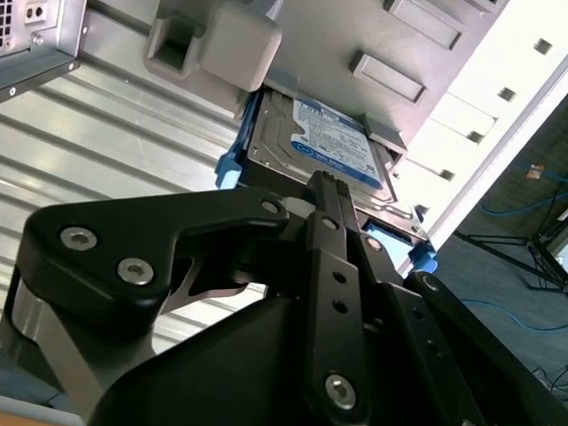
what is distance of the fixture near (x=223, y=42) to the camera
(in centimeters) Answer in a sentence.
From the viewpoint of this photo, the fixture near (x=223, y=42) is 16.4 cm away.
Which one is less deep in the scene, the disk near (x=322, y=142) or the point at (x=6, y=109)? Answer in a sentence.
Comparing the disk near (x=322, y=142) with the point at (x=6, y=109), the nearer to the camera is the disk near (x=322, y=142).
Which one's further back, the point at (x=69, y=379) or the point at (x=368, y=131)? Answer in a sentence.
Comparing the point at (x=69, y=379) with the point at (x=368, y=131), the object at greater depth is the point at (x=368, y=131).
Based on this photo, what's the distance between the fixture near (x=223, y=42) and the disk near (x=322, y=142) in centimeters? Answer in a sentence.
The fixture near (x=223, y=42) and the disk near (x=322, y=142) are 9.1 cm apart.
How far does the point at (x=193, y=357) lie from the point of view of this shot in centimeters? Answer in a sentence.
From the lens, the point at (x=193, y=357) is about 6.7 cm away.
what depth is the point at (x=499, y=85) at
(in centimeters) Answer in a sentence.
The point at (x=499, y=85) appears at a camera distance of 30.8 cm.
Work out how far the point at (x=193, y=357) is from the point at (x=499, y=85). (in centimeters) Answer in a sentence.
The 3D distance between the point at (x=193, y=357) and the point at (x=499, y=85) comes to 32.8 cm.
